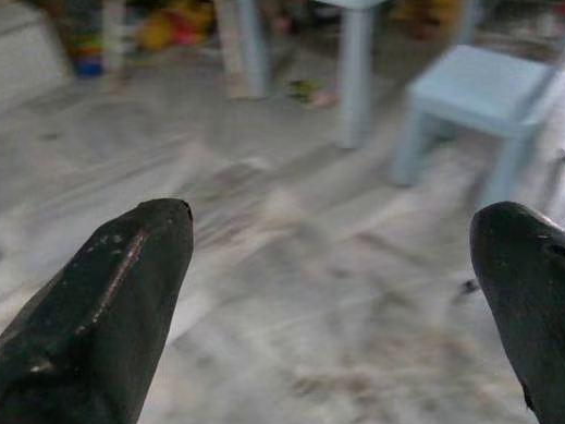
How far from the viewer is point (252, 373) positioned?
2.883 feet

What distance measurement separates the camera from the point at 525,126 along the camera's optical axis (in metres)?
0.906

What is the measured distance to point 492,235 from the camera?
0.304 ft

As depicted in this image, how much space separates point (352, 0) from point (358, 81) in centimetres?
21.9

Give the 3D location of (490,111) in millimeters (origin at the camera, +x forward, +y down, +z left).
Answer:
(931, -216, -450)

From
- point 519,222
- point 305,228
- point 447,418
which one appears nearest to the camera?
point 519,222

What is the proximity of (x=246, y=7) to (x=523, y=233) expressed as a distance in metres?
1.424

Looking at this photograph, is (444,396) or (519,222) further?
(444,396)

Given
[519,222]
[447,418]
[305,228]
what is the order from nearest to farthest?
[519,222]
[447,418]
[305,228]

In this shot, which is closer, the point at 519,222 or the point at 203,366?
the point at 519,222

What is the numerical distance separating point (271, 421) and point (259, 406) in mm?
35

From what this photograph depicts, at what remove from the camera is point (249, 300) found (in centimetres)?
98.0

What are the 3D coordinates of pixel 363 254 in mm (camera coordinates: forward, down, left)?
(1036, 100, -190)

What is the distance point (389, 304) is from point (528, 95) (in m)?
0.539

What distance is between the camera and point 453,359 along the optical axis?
86.5cm

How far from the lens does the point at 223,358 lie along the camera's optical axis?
90.3 centimetres

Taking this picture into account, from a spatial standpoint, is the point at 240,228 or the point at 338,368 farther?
the point at 240,228

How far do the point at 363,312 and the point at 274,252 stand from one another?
0.255 metres

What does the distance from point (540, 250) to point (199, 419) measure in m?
0.872

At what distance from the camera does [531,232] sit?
80mm

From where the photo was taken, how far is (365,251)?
1.041 metres

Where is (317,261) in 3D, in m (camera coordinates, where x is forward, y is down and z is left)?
(1.034, 0.114, -0.082)

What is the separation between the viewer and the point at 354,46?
112.9cm
